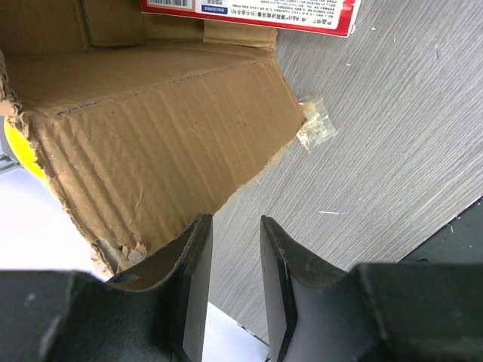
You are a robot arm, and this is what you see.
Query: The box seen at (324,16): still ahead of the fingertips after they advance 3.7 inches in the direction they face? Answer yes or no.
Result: yes
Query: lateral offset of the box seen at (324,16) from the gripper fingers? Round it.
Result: right 0.07 meters
